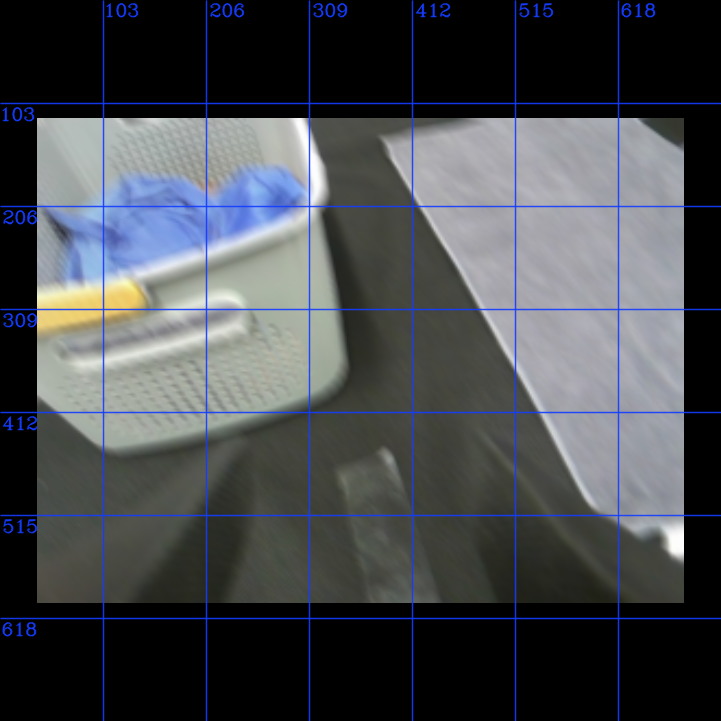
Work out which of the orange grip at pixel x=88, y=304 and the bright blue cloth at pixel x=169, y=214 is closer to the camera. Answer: the orange grip
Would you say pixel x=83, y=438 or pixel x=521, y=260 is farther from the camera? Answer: pixel x=521, y=260
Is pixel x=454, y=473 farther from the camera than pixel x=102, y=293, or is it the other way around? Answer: pixel x=454, y=473
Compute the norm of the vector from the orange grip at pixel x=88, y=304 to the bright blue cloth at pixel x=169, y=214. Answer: 27.9 centimeters
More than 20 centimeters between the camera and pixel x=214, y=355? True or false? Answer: true
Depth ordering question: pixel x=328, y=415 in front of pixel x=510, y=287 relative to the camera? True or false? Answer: true
